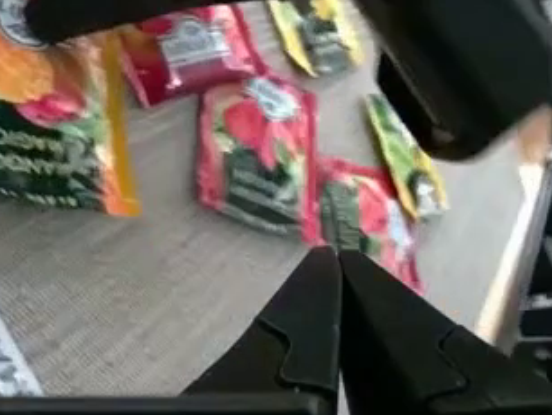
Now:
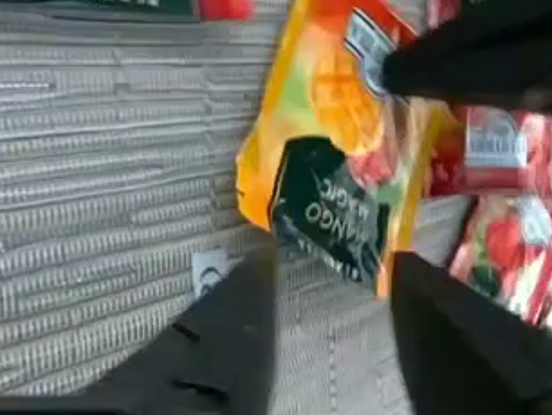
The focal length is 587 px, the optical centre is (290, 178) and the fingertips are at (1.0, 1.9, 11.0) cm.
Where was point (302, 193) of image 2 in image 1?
out of view
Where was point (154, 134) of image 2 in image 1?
out of view
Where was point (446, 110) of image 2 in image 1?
[128, 28]
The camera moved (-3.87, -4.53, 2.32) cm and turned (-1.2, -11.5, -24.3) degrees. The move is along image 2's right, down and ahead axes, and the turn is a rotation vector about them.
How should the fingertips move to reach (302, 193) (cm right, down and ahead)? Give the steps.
Match in image 1: out of view, so can't triangulate
Depth ~ 14.8 cm
Right of the camera = (x - centre x) * depth / focal length = (302 - 290) * 14.8 / 587 = 0.3 cm
Down from the camera = (y - centre y) * depth / focal length = (193 - 178) * 14.8 / 587 = 0.4 cm
Offset = (right, down, depth) - fingertips = (0.3, 0.4, 14.8) - (1.0, 1.9, 11.0) = (-0.7, -1.5, 3.8) cm
Would closing now pinch that exact spot? no
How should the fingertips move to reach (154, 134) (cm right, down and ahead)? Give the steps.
Match in image 1: out of view, so can't triangulate
Depth ~ 12.3 cm
Right of the camera = (x - centre x) * depth / focal length = (154 - 290) * 12.3 / 587 = -2.8 cm
Down from the camera = (y - centre y) * depth / focal length = (134 - 178) * 12.3 / 587 = -0.9 cm
Offset = (right, down, depth) - fingertips = (-2.8, -0.9, 12.3) - (1.0, 1.9, 11.0) = (-3.8, -2.8, 1.3) cm
Would closing now pinch that exact spot? no
